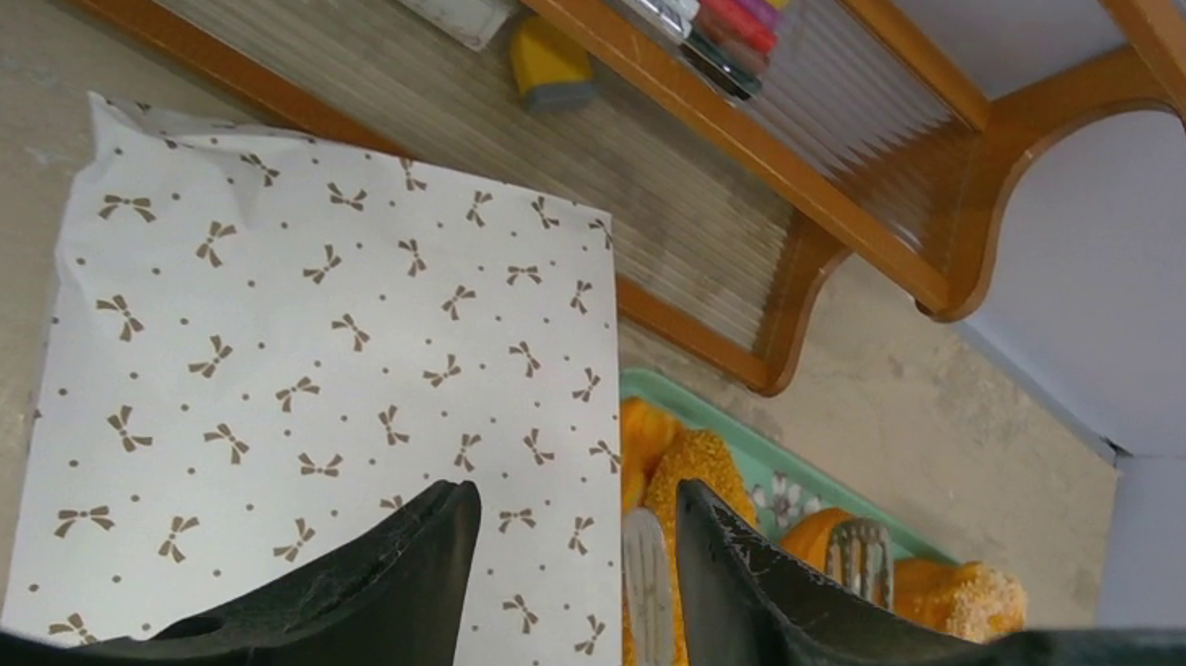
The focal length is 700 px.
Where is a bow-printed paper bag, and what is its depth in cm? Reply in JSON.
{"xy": [332, 340], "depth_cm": 30.9}
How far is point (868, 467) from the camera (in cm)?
58.2
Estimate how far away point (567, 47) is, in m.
0.419
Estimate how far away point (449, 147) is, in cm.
41.8
